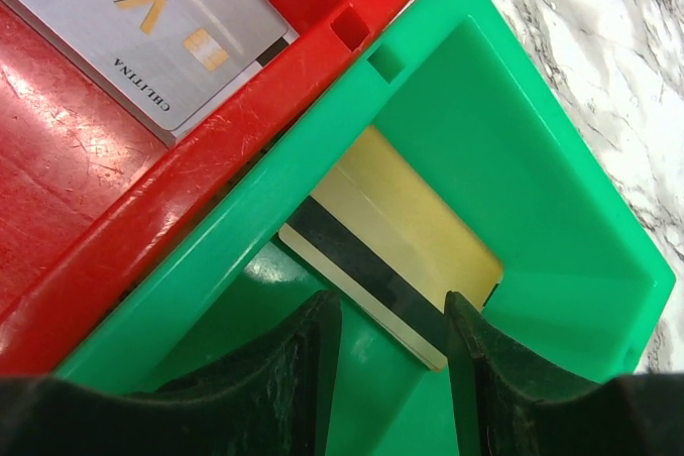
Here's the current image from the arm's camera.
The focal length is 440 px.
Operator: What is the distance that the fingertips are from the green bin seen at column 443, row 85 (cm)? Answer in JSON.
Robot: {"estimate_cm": 7.1}
